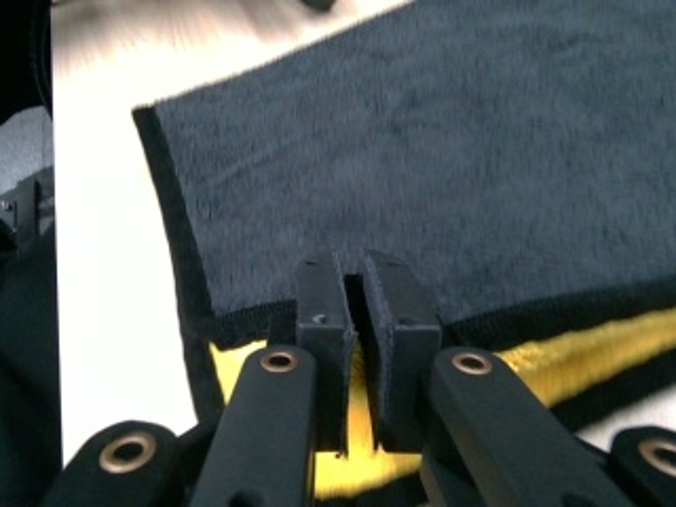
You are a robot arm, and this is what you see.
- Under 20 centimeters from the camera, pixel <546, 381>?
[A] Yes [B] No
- [A]
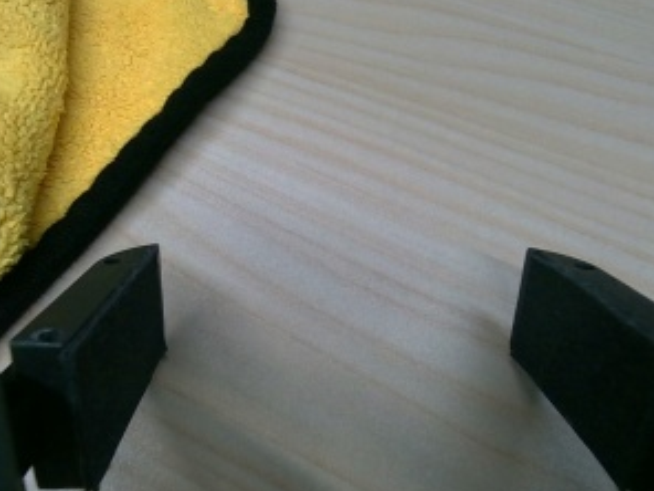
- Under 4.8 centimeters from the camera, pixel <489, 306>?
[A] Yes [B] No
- [B]
